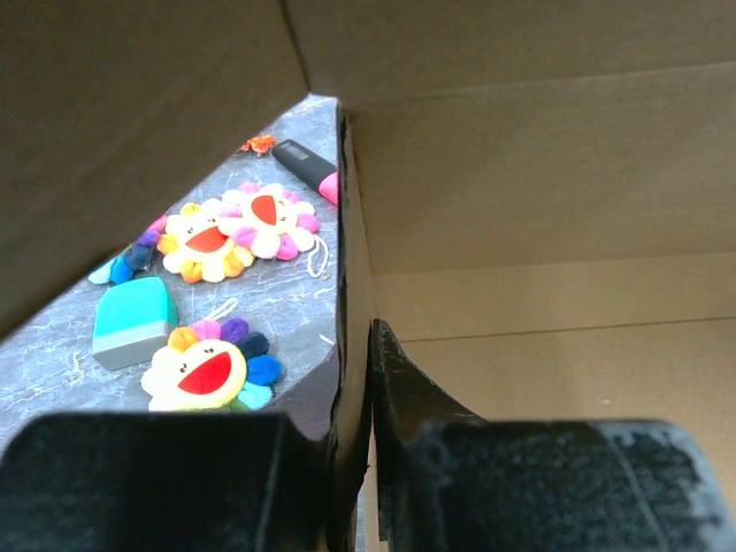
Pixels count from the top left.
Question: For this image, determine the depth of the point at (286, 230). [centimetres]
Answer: about 31.5 cm

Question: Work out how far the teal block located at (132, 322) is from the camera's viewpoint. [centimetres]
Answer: about 26.3 cm

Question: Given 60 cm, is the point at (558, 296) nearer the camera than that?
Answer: yes

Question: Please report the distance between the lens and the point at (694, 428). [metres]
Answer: about 0.215 m

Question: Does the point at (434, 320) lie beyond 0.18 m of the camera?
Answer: yes

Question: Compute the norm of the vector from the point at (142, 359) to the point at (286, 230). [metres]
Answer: about 0.122 m

